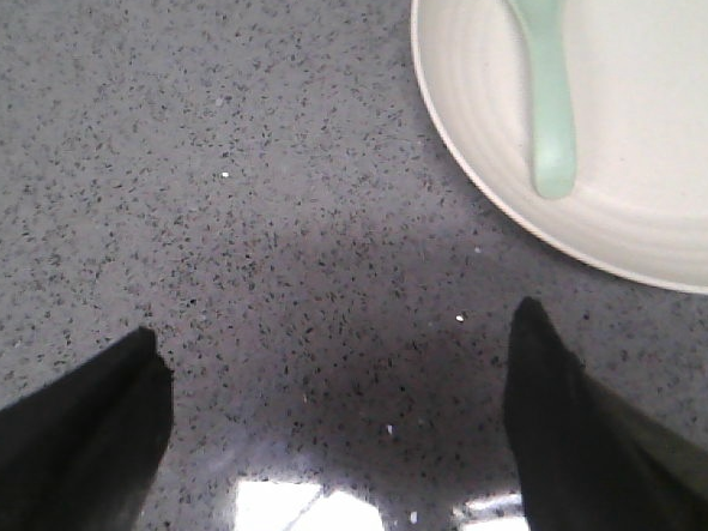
Prompt: closest to cam between the spot at pixel (89,169) and the spot at pixel (53,482)?
Response: The spot at pixel (53,482)

Prompt: closest to cam between the spot at pixel (60,398) and the spot at pixel (362,252)?
Response: The spot at pixel (60,398)

Prompt: closest to cam between the spot at pixel (457,29) and the spot at pixel (457,530)?
Response: The spot at pixel (457,530)

